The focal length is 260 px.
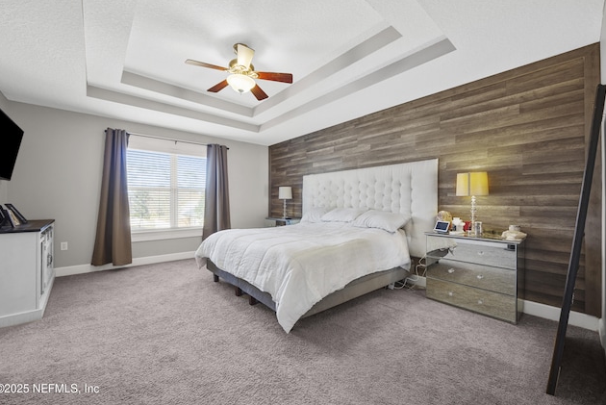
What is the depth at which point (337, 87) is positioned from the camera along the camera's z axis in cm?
341

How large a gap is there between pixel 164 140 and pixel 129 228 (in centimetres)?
164

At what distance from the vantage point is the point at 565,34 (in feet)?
6.92

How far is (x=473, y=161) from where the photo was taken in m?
2.92

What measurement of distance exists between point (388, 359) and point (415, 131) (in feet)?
9.19

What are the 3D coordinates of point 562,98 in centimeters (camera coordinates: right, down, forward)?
(241, -97, 239)

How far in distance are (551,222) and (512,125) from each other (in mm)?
1029

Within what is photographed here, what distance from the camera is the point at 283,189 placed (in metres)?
5.34

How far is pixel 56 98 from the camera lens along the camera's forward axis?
3.35m

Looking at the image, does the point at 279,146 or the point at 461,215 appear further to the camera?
the point at 279,146

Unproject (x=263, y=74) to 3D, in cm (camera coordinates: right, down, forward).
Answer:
(-42, -134, 267)

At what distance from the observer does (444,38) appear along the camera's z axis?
2.41 m

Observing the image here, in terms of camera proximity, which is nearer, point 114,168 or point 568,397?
point 568,397

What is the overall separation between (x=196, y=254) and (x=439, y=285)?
9.86 feet

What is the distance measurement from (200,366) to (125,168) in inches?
144

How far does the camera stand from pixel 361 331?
2194mm

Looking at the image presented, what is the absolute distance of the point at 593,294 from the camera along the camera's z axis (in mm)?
2194

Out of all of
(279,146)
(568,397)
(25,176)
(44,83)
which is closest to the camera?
(568,397)

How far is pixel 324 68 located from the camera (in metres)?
3.13

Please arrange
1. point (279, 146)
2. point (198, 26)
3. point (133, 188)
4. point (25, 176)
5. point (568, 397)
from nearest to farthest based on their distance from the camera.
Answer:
point (568, 397) < point (198, 26) < point (25, 176) < point (133, 188) < point (279, 146)

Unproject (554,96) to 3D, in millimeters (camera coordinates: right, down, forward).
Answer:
(2375, -1000, 2427)

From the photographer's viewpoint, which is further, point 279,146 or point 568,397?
point 279,146

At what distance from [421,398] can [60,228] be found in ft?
15.9
